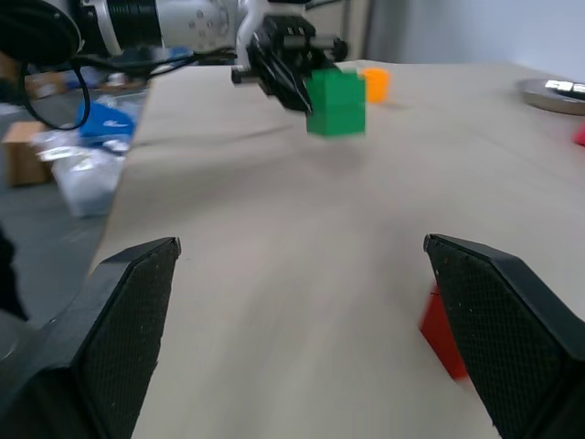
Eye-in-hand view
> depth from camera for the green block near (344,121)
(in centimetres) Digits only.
28
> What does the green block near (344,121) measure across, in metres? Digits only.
0.02
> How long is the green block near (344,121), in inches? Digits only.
2
